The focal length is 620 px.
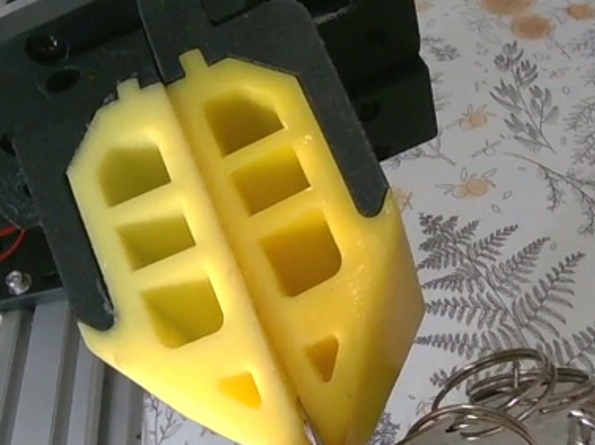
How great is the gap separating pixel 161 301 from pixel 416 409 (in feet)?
0.675

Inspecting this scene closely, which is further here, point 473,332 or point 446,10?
point 446,10

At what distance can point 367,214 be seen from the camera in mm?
91

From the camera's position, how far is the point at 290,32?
0.101 m

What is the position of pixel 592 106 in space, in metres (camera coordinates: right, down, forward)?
(0.183, -0.073, 0.371)

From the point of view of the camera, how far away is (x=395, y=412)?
0.898 ft

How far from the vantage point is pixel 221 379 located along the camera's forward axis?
0.289 feet

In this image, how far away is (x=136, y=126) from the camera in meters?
0.100

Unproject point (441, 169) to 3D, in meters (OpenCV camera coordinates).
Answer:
(0.086, -0.032, 0.364)

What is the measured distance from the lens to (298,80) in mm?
99

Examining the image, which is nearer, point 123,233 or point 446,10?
point 123,233

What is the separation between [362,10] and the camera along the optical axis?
13.0 cm

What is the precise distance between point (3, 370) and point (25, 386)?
1.8 centimetres

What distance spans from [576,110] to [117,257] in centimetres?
34.9

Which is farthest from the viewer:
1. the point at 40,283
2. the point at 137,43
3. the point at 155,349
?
the point at 40,283

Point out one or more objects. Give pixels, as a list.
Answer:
- thin silvery wire keyring [523, 411]

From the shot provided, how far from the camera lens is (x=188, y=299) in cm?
9.5
